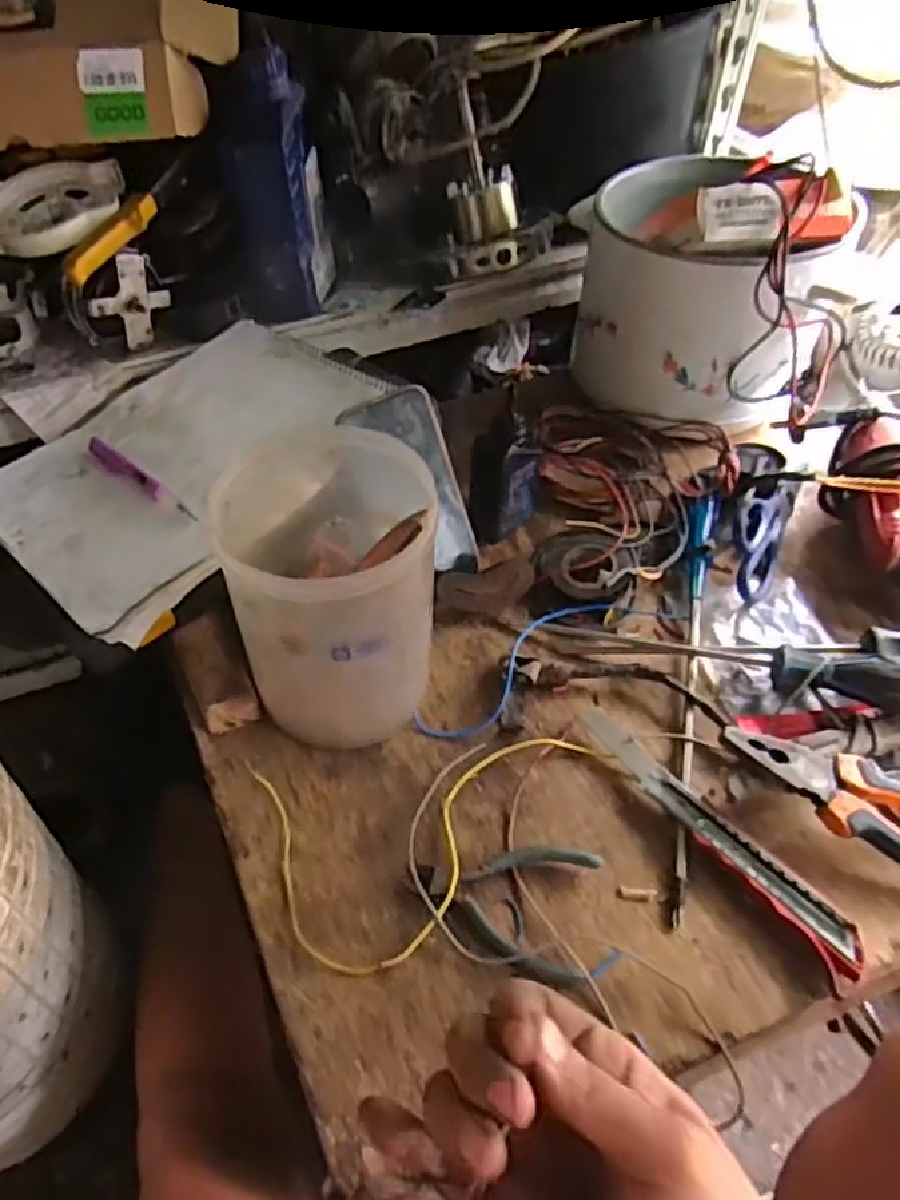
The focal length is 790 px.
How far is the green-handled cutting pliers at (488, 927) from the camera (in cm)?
47.4
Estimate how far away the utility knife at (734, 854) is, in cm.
49.3
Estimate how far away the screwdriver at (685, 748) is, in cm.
56.3
